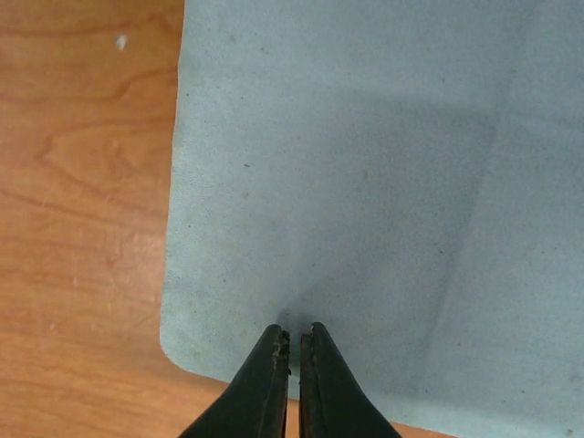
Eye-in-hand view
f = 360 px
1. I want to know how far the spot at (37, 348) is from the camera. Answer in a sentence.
The distance between the lens and the spot at (37, 348) is 4.3 in.
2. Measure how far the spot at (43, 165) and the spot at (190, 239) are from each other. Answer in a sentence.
distance from the spot at (43, 165) to the spot at (190, 239) is roughly 1.7 in
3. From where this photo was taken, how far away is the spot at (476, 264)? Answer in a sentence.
The distance from the camera to the spot at (476, 264) is 3.4 in.
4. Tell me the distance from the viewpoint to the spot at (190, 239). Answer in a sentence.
From the lens, the spot at (190, 239) is about 3.7 in away.
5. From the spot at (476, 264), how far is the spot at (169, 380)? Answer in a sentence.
Taking depth into account, the spot at (476, 264) and the spot at (169, 380) are 3.6 in apart.
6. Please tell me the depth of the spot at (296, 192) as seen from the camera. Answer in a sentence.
From the lens, the spot at (296, 192) is about 3.4 in away.
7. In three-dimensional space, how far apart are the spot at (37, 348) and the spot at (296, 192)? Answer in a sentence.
The segment joining the spot at (37, 348) and the spot at (296, 192) has a length of 3.7 in.
